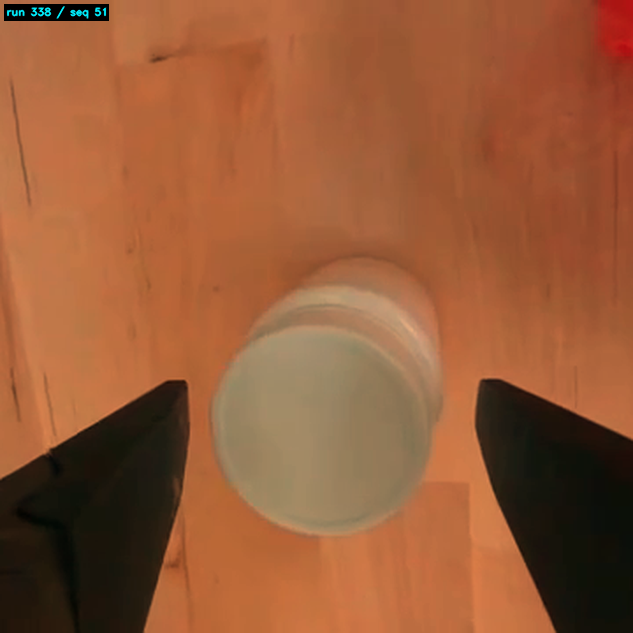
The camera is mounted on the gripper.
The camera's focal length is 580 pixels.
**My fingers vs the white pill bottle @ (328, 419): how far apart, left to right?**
Left by 0.5 cm.

